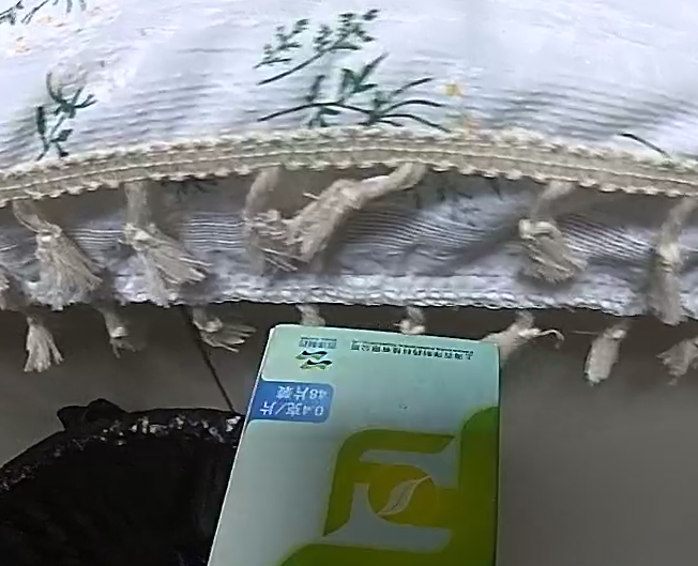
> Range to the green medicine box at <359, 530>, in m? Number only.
0.103
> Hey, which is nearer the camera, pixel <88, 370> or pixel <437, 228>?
pixel <437, 228>
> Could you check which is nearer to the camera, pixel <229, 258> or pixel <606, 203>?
pixel <606, 203>
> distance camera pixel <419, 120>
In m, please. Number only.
0.128
